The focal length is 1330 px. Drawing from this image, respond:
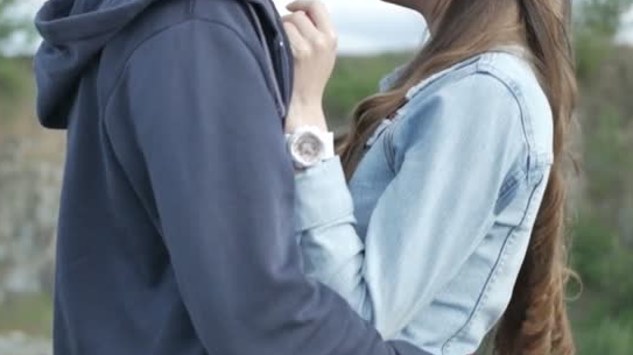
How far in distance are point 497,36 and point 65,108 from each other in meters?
0.65

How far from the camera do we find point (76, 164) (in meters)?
1.64

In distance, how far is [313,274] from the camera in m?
1.66

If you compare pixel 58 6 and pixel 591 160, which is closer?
pixel 58 6

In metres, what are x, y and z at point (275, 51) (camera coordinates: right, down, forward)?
(-0.05, -0.15, 1.63)

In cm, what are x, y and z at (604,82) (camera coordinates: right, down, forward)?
(286, -95, 1321)

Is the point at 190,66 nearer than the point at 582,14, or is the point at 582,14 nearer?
the point at 190,66

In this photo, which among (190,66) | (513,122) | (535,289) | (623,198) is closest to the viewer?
(190,66)

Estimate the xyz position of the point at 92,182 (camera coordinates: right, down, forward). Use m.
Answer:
(-0.28, 0.01, 1.63)

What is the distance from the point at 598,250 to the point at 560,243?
10.2 meters

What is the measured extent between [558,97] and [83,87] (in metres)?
0.73

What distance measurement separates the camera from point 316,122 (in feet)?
5.60

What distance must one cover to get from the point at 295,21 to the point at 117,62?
33 centimetres

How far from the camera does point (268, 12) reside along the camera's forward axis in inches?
63.2

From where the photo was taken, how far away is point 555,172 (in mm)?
2039

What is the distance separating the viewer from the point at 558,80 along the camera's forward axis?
1.98m

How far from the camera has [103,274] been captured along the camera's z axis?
1627 millimetres

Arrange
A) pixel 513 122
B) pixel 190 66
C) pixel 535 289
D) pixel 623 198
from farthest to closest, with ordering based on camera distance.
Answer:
pixel 623 198, pixel 535 289, pixel 513 122, pixel 190 66

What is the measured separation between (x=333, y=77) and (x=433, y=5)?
1077 cm

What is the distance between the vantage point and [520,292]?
2.12 metres

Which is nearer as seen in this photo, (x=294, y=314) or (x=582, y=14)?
(x=294, y=314)

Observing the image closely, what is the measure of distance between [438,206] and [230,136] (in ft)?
1.17

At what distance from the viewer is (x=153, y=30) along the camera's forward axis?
1528 millimetres
